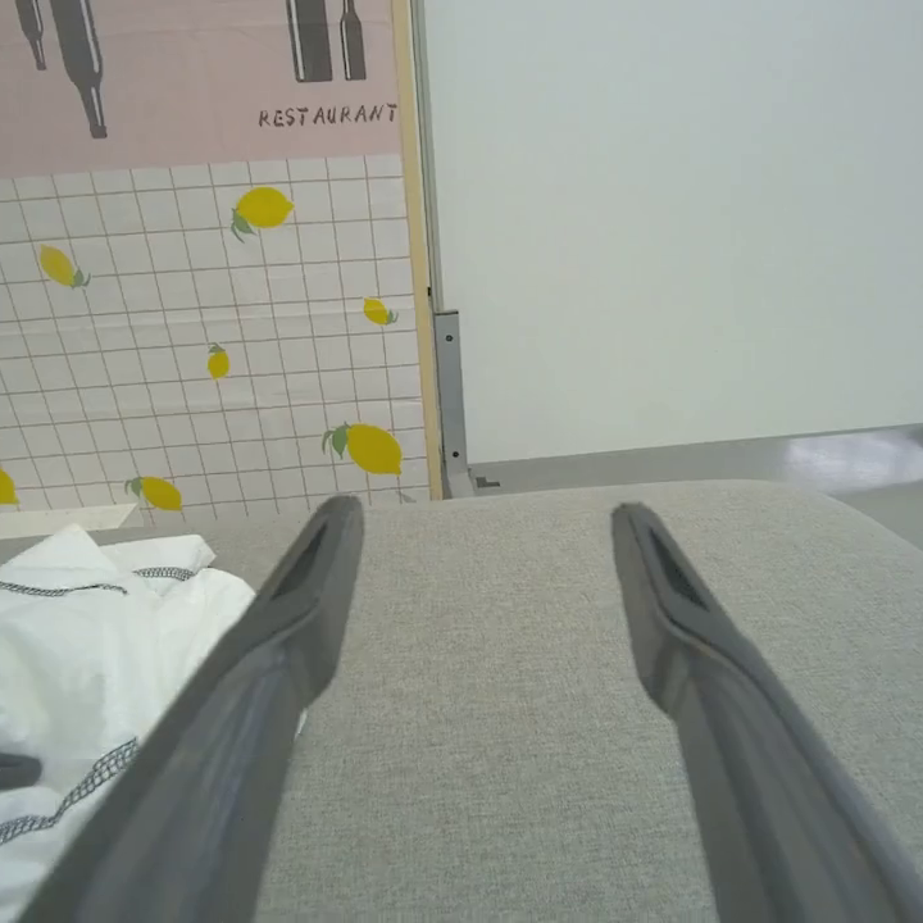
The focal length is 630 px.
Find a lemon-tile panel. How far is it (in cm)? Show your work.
Location: (92, 333)
Edges: (12, 180), (48, 505)
Span in the image = sqrt((48 - 12)^2 + (505 - 180)^2) = 327 px
Real span: about 47.5 cm
Depth = focal length * real span / span in the image = 630 * 47.5 / 327 = 91.5 cm
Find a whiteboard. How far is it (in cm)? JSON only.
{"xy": [735, 219], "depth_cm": 107.1}
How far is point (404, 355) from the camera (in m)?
0.929
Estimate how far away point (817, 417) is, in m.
1.240
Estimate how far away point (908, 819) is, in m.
0.226
